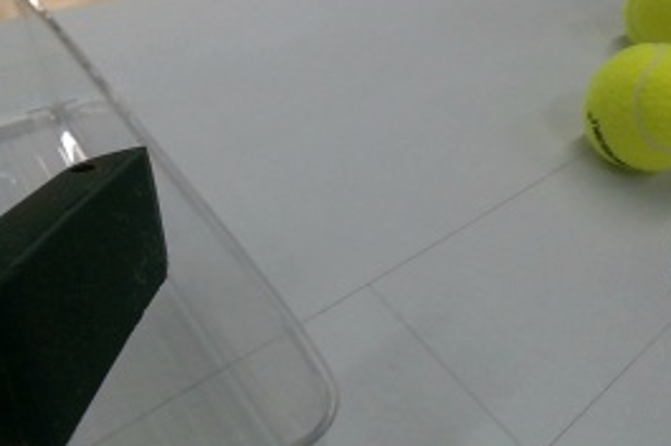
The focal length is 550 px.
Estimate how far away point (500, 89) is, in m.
0.34
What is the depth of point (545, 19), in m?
0.42
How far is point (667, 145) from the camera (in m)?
0.27
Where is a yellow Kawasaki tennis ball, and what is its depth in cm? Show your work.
Location: (654, 95)
Edge pixels: (654, 44), (654, 171)
Size in pixels = 171 - 44 = 127 px
Physical size ≈ 6.2 cm
Distance = focal length * physical size / size in pixels = 550 * 6.2 / 127 = 26.9 cm
